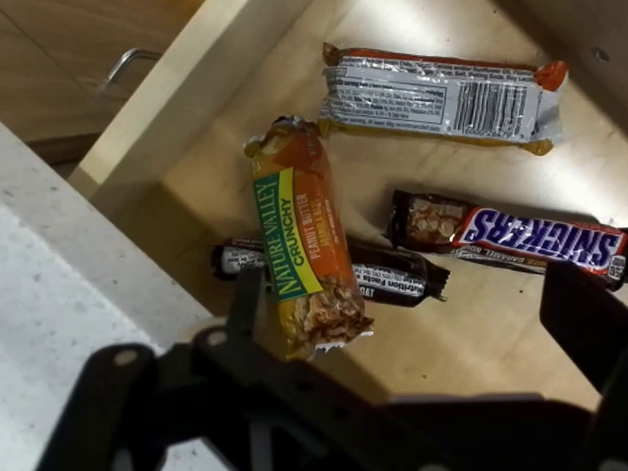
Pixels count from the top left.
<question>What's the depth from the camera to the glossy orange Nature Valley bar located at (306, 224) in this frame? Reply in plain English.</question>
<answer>About 240 mm from the camera.</answer>
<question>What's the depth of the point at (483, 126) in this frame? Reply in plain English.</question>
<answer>About 261 mm from the camera.</answer>
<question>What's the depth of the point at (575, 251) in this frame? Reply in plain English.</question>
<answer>About 258 mm from the camera.</answer>
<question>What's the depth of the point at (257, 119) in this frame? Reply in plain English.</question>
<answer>About 297 mm from the camera.</answer>
